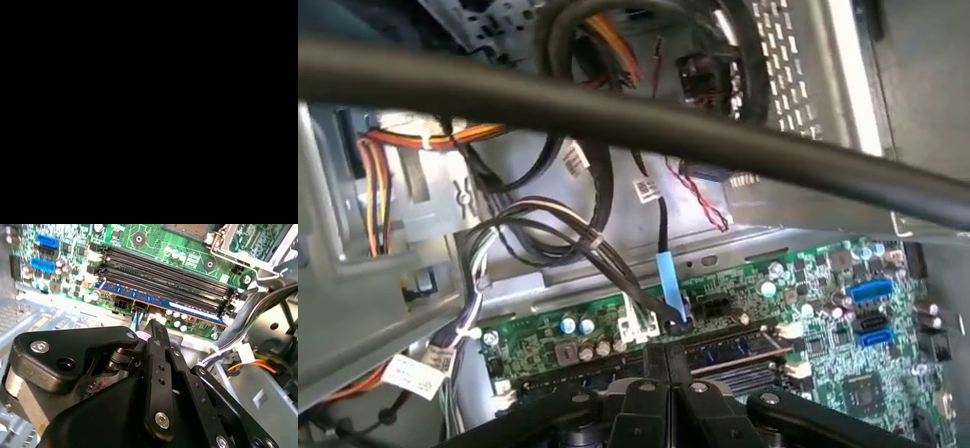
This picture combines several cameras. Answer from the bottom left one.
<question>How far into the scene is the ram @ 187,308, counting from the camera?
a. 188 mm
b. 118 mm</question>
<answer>a.</answer>
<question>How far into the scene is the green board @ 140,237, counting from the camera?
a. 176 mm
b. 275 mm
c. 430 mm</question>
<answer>a.</answer>
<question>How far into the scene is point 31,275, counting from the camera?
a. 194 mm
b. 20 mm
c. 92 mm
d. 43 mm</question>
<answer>a.</answer>
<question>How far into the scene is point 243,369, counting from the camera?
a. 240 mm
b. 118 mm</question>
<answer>a.</answer>
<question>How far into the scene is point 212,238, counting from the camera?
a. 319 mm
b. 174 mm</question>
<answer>b.</answer>
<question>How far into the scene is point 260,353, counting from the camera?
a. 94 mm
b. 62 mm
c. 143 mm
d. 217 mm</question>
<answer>d.</answer>
